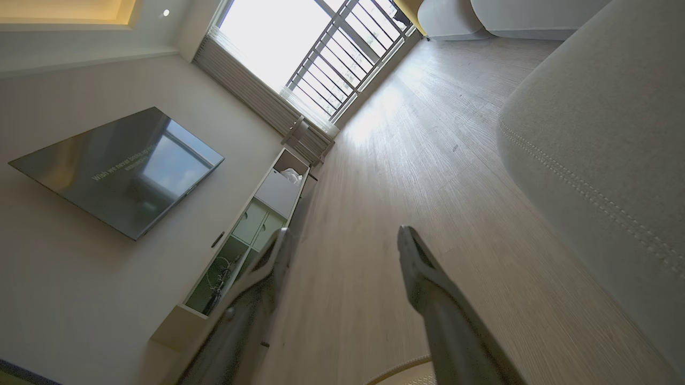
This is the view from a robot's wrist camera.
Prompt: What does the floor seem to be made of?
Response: Wood or wood-look planks

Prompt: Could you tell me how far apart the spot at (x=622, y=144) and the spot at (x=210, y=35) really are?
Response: That's roughly 3.99 meters.

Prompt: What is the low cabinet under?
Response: The wall-mounted TV

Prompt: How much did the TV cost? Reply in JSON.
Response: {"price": null, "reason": "can't tell from the photo"}

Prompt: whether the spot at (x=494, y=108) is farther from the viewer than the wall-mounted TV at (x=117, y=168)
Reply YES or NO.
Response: NO.

